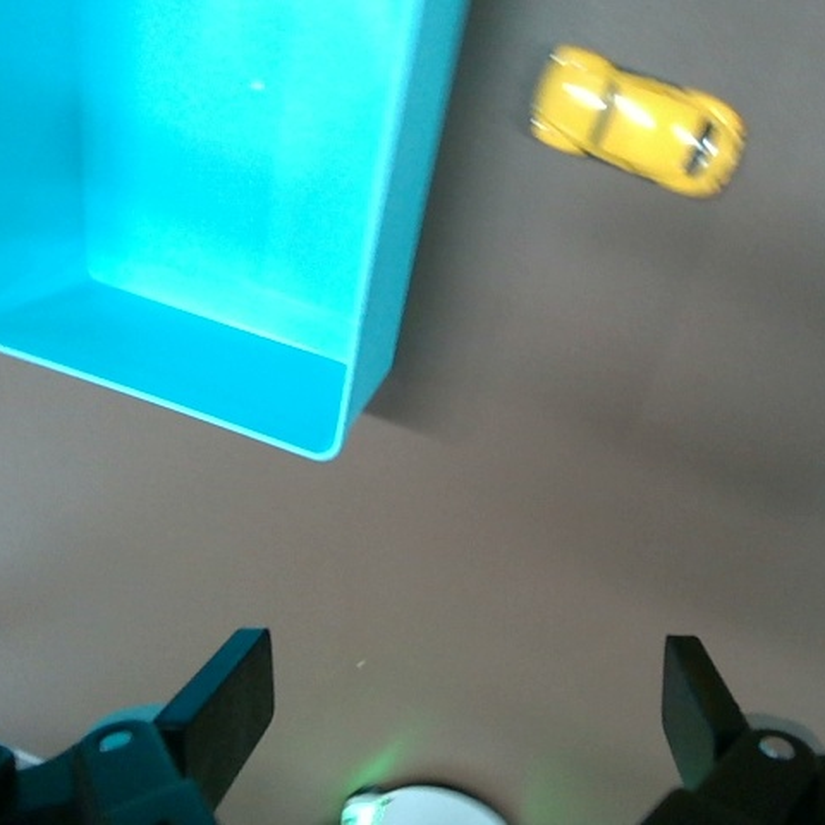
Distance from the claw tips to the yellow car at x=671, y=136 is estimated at 10.7 in.
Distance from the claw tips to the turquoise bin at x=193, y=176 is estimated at 14.7 in.
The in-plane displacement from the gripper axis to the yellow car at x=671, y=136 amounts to 3.5 in right and 7.3 in up.
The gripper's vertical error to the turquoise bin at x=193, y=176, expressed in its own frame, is 7.5 in up.
